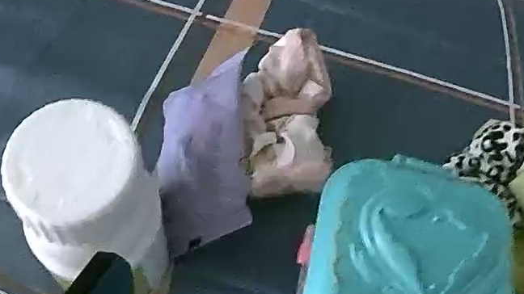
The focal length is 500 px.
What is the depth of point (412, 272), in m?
0.169
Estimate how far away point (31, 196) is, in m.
0.139
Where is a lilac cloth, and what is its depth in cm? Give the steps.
Pixel: (208, 161)
Opposite edges: (159, 156), (245, 152)
Size in the image = sqrt((245 - 159)^2 + (156 - 152)^2) = 86 px
True size ≈ 4.3 cm
Distance from the camera = focal length * true size / size in the image = 500 * 4.3 / 86 = 25.0 cm
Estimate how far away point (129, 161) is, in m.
0.156
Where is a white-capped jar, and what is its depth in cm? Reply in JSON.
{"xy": [78, 185], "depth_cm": 14.7}
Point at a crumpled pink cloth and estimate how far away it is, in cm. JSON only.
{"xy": [289, 120], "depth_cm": 26.9}
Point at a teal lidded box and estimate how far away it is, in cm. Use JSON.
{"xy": [406, 262], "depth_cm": 17.1}
